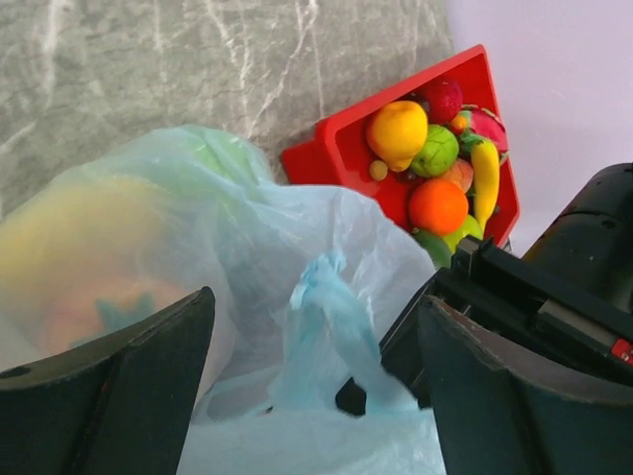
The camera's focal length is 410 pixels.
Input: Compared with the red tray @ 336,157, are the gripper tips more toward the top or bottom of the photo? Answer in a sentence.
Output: The gripper tips are closer to the bottom edge than the red tray @ 336,157.
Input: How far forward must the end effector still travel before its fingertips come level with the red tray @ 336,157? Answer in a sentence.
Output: The forward distance from the fingertips along the gripper's axis to the red tray @ 336,157 is 0.201 m.
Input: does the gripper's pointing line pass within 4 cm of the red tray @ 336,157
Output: No.
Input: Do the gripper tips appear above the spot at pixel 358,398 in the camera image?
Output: Yes.
